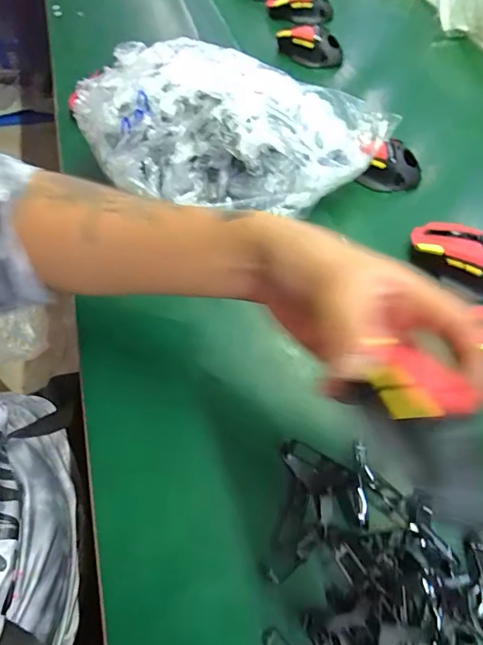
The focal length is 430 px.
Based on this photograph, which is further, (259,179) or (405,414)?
(259,179)

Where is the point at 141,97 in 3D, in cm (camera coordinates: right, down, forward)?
(-10.6, -23.9, 46.5)

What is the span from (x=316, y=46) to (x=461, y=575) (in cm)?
70.7

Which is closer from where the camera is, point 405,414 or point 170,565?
point 405,414

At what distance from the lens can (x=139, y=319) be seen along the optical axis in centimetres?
43.6

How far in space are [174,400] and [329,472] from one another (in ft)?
0.51

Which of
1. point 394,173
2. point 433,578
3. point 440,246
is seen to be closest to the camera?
point 433,578

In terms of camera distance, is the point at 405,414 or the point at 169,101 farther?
the point at 169,101

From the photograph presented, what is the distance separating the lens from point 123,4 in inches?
40.34

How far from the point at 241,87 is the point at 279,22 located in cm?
39.6

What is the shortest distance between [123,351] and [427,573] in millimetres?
312

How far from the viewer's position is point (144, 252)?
1.065 ft

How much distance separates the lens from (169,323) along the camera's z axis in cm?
43.5

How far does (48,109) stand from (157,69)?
1.65 metres

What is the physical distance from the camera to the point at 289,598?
30.1 centimetres

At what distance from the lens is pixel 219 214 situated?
0.31m

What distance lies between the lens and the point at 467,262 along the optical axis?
444 millimetres

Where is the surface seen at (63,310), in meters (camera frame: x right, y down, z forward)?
(-0.505, -0.034, 1.228)

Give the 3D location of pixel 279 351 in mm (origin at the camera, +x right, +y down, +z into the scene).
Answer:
(36, 28, 413)

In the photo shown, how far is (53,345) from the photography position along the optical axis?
1211 mm

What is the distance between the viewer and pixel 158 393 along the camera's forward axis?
1.349 feet

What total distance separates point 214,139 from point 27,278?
0.829 feet

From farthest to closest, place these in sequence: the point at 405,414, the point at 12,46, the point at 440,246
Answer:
the point at 12,46, the point at 440,246, the point at 405,414
